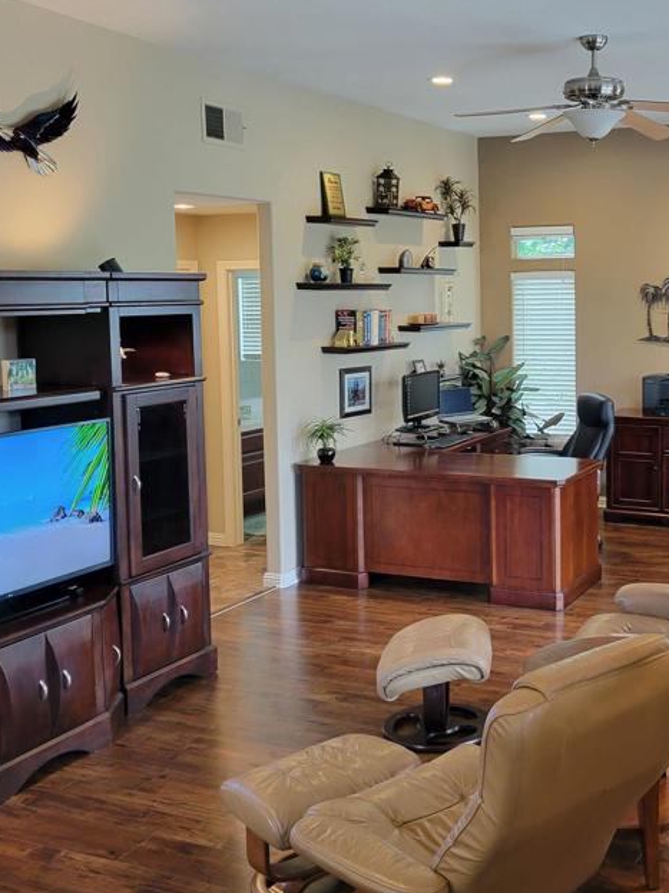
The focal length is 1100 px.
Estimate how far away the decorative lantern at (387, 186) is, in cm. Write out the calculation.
Endpoints: (387, 165), (386, 212)
Physical span: about 33.4 cm
Apparent span = sqrt((387 - 386)^2 + (212 - 165)^2) = 47 px
Distance = focal length * physical span / apparent span = 1100 * 33.4 / 47 = 781.7 cm
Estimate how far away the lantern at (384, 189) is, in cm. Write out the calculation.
Endpoints: (387, 165), (386, 212)
Physical span: about 33.4 cm
Apparent span = sqrt((387 - 386)^2 + (212 - 165)^2) = 47 px
Distance = focal length * physical span / apparent span = 1100 * 33.4 / 47 = 781.7 cm
